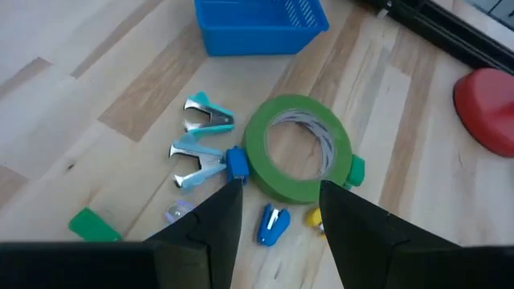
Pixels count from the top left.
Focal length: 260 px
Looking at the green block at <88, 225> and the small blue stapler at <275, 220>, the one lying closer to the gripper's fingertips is the small blue stapler.
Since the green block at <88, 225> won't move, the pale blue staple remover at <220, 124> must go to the left in the image to meet it.
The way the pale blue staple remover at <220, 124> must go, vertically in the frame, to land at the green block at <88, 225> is down.
